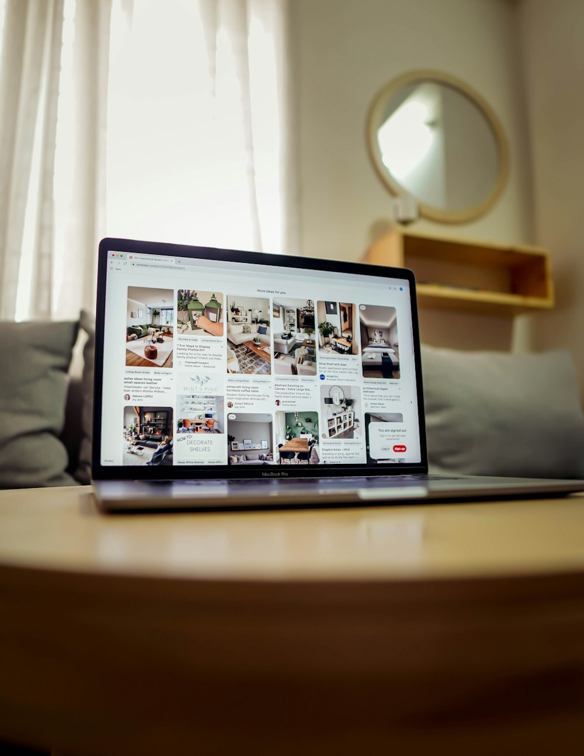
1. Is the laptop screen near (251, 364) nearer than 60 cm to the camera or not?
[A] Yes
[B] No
[B] No
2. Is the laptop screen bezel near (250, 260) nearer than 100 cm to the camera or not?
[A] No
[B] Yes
[B] Yes
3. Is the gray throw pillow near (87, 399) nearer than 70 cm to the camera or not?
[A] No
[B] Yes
[A] No
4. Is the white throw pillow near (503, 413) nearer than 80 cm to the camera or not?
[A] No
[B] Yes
[A] No
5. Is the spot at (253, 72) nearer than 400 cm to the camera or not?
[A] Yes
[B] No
[A] Yes
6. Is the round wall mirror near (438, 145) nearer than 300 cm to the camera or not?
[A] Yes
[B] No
[A] Yes
